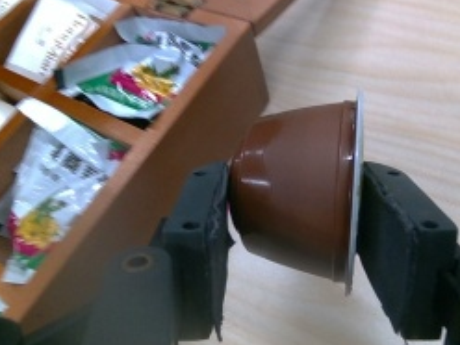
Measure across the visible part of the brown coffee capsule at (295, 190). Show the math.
Actual size ~ 3.0 cm
Endpoints: (231, 185), (359, 195)
Size in the image = sqrt((359 - 231)**2 + (195 - 185)**2) = 128 px
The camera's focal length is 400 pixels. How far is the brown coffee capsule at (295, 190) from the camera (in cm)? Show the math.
Depth = focal length * actual size / size in the image = 400 * 3.0 / 128 = 9.4 cm
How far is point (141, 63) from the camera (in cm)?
17.4
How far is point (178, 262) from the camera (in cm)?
7.3
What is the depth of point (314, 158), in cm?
9.0
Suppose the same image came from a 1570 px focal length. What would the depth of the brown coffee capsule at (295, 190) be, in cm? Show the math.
Depth = focal length * actual size / size in the image = 1570 * 3.0 / 128 = 36.8 cm
